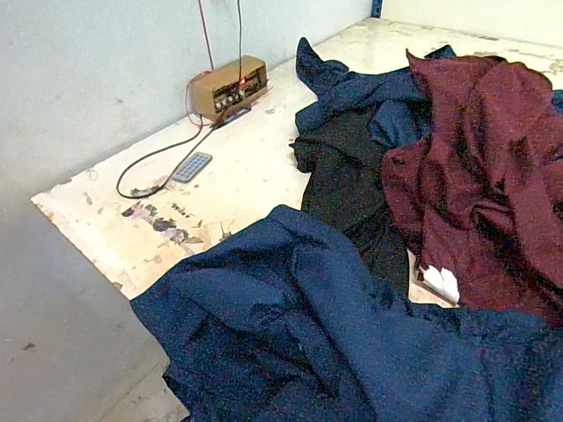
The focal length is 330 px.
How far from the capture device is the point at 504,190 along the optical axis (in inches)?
16.20

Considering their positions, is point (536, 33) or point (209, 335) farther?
point (536, 33)

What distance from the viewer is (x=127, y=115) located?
671 millimetres

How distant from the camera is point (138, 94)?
2.213 feet

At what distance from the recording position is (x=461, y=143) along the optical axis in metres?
0.47

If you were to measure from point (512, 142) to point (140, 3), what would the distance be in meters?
0.67

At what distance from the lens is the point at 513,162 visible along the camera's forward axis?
0.43 metres

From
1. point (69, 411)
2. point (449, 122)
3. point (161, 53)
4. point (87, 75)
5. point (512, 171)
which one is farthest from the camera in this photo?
point (69, 411)

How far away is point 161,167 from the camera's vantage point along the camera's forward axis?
0.63m

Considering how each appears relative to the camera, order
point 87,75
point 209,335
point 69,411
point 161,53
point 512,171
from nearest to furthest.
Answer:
point 209,335 < point 512,171 < point 87,75 < point 161,53 < point 69,411

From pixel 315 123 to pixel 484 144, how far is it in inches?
10.39

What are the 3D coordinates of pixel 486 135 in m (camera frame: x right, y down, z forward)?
(0.285, -0.105, 0.459)

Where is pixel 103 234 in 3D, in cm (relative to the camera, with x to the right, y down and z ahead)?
(-28.2, 3.7, 52.5)

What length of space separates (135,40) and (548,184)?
716 millimetres

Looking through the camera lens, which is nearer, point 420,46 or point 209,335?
point 209,335

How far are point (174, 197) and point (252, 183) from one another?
0.451ft

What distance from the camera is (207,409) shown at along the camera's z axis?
351mm

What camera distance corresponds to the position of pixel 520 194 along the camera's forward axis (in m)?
0.40

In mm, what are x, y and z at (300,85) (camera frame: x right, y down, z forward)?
(49, -317, 837)

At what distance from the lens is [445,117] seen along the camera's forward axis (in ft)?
1.63

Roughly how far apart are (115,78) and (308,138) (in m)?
0.39

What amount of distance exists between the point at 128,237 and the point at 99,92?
29.4 cm

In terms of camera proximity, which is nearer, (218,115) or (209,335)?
(209,335)
